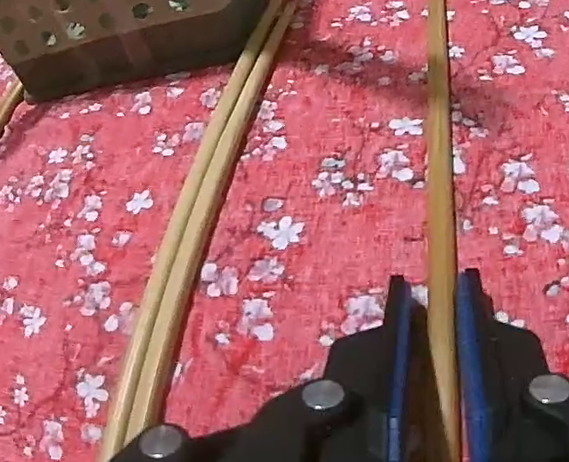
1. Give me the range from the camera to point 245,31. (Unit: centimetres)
Maybe 20.8 centimetres.
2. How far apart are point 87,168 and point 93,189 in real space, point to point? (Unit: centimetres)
roughly 1.2 centimetres
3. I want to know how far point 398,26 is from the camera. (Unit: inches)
About 7.6 inches.
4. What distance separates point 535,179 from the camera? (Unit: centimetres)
Somewhere near 13.7 centimetres.
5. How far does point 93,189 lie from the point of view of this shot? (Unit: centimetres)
Looks like 19.0 centimetres.
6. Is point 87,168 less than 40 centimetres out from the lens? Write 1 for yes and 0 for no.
1
